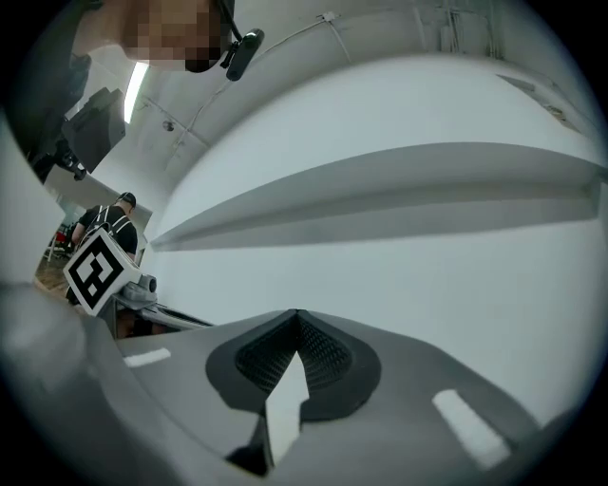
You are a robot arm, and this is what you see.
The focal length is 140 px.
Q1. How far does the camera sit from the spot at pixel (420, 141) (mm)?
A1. The spot at pixel (420, 141) sits 250 mm from the camera.

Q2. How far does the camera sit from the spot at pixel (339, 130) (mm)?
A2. The spot at pixel (339, 130) sits 404 mm from the camera.

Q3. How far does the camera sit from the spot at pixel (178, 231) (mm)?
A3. The spot at pixel (178, 231) sits 1092 mm from the camera.

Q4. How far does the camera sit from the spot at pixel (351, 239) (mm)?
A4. The spot at pixel (351, 239) sits 434 mm from the camera.

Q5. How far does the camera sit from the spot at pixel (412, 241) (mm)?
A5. The spot at pixel (412, 241) sits 339 mm from the camera.

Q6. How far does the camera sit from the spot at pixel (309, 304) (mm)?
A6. The spot at pixel (309, 304) sits 422 mm from the camera.

